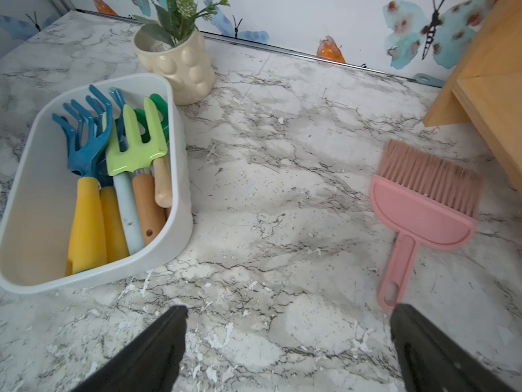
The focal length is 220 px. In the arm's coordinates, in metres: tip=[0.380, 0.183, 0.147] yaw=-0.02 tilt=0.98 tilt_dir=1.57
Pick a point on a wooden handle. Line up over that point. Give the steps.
Wooden handle: pixel (160, 164)
Going straight down, the gripper lands at: (288, 324)
Offset right in the image ≈ -0.143 m
Offset up in the image ≈ 0.144 m
Image right, in the arm's axes = (cos(yaw), sin(yaw)) = (cos(-0.02), sin(-0.02)) = (1.000, -0.020)
Image up, in the arm's axes = (-sin(yaw), cos(yaw)) = (0.020, 1.000)
Move = offset right * image right + offset up * image up = -0.143 * (1.000, -0.020) + 0.144 * (0.020, 1.000) = (-0.140, 0.147) m
Target = tip + move = (0.380, 0.183) + (-0.140, 0.147) = (0.240, 0.330) m
Length of the move = sqrt((-0.140)^2 + 0.147^2) = 0.203 m
Lined up already (within 0.02 m)? 0.203 >= 0.02, so no
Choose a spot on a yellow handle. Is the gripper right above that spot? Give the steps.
Yellow handle: pixel (88, 248)
Going straight down, the gripper lands at: (288, 324)
Offset right in the image ≈ -0.187 m
Offset up in the image ≈ 0.055 m
Image right, in the arm's axes = (cos(yaw), sin(yaw)) = (cos(-0.02), sin(-0.02)) = (1.000, -0.020)
Image up, in the arm's axes = (-sin(yaw), cos(yaw)) = (0.020, 1.000)
Move = offset right * image right + offset up * image up = -0.187 * (1.000, -0.020) + 0.055 * (0.020, 1.000) = (-0.186, 0.059) m
Target = tip + move = (0.380, 0.183) + (-0.186, 0.059) = (0.194, 0.242) m
Length of the move = sqrt((-0.186)^2 + 0.059^2) = 0.195 m
Lined up (within 0.02 m)? 0.195 >= 0.02, so no
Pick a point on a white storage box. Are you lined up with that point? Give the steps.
White storage box: pixel (29, 255)
Going straight down, the gripper lands at: (288, 324)
Offset right in the image ≈ -0.235 m
Offset up in the image ≈ 0.048 m
Image right, in the arm's axes = (cos(yaw), sin(yaw)) = (cos(-0.02), sin(-0.02)) = (1.000, -0.020)
Image up, in the arm's axes = (-sin(yaw), cos(yaw)) = (0.020, 1.000)
Move = offset right * image right + offset up * image up = -0.235 * (1.000, -0.020) + 0.048 * (0.020, 1.000) = (-0.234, 0.053) m
Target = tip + move = (0.380, 0.183) + (-0.234, 0.053) = (0.146, 0.236) m
Length of the move = sqrt((-0.234)^2 + 0.053^2) = 0.240 m
Lined up (within 0.02 m)? 0.240 >= 0.02, so no
